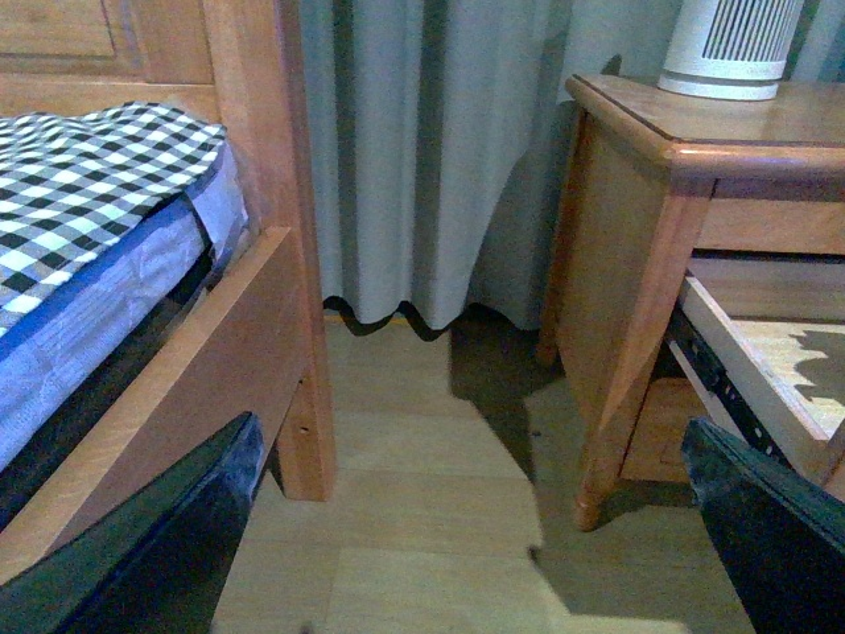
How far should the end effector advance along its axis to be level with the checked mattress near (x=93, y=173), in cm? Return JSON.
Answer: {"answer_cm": 22.5}
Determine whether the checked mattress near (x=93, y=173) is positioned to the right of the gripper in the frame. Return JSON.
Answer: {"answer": false}
